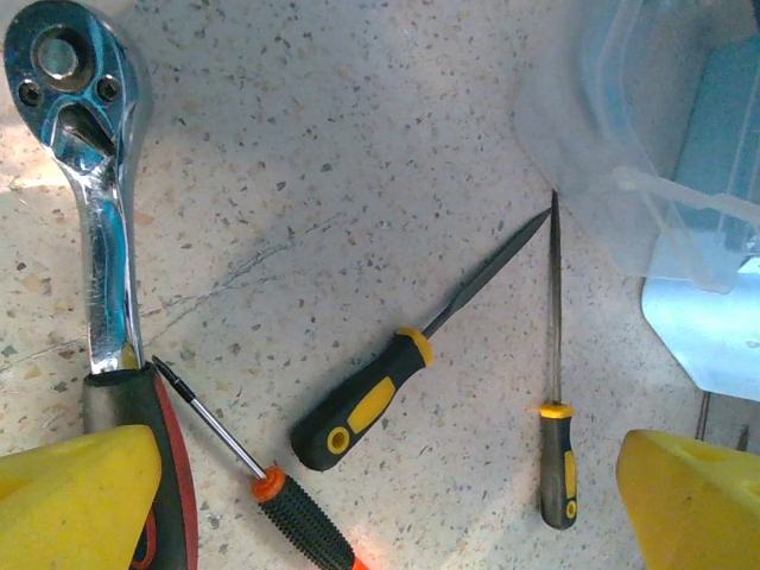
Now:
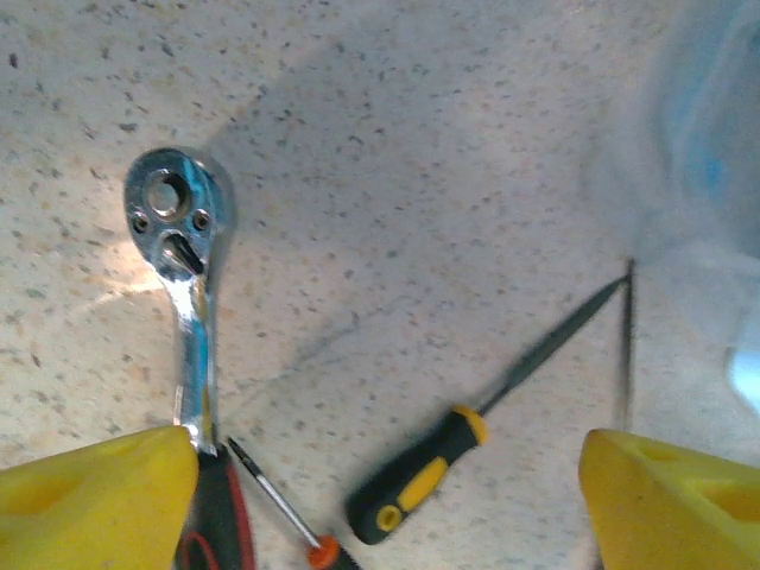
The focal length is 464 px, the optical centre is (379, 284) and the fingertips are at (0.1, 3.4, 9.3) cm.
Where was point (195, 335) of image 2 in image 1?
[108, 231]
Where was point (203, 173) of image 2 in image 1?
[111, 37]
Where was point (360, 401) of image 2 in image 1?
[300, 324]
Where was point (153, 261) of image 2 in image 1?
[50, 142]
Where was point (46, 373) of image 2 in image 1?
out of view
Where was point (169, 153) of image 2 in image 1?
[63, 5]
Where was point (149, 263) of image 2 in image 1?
[44, 146]
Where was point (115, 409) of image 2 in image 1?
[10, 327]
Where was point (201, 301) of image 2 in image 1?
[113, 187]
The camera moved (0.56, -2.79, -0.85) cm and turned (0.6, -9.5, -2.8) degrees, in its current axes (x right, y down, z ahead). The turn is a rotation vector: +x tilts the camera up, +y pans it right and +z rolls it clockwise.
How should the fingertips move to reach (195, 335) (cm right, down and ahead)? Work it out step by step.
Match in image 1: (108, 231)
Lens distortion: small
With the camera's turn undone = (108, 231) rotated by (-0.6, 9.5, 2.8) degrees = (206, 229)
Shift in y = 229 - 335 = -106 px
Pixels from centre = 229 - 284 = -55 px
Depth = (focal length * move down - pixels from centre * move ahead) / shift = (464 * (-2.79) - (-55) * (-0.85)) / (-106) = (-1294.56 - 46.75) / (-106) = -1341.31 / (-106) = 12.7 cm
Right of the camera = (x - centre x) * depth / focal length = (195 - 379) * 12.7 / 464 = -5.0 cm
Down from the camera = (y - centre y) * depth / focal length = (335 - 284) * 12.7 / 464 = 1.4 cm
Offset = (right, down, depth) - fingertips = (-5.0, 1.4, 12.7) - (0.1, 3.4, 9.3) = (-5.1, -2.0, 3.4) cm
If I closed now, would that point be between the fingertips? no
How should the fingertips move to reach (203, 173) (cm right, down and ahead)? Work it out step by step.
Match in image 1: (111, 37)
Lens distortion: small
With the camera's turn undone = (111, 37) rotated by (-0.6, 9.5, 2.8) degrees = (217, 51)
Shift in y = 51 - 173 = -122 px
Pixels from centre = 51 - 284 = -233 px
Depth = (focal length * move down - pixels from centre * move ahead) / shift = (464 * (-2.79) - (-233) * (-0.85)) / (-122) = (-1294.56 - 198.05) / (-122) = -1492.61 / (-122) = 12.2 cm
Right of the camera = (x - centre x) * depth / focal length = (203 - 379) * 12.2 / 464 = -4.6 cm
Down from the camera = (y - centre y) * depth / focal length = (173 - 284) * 12.2 / 464 = -2.9 cm
Offset = (right, down, depth) - fingertips = (-4.6, -2.9, 12.2) - (0.1, 3.4, 9.3) = (-4.7, -6.3, 2.9) cm
If I closed now, would that point be between the fingertips? no
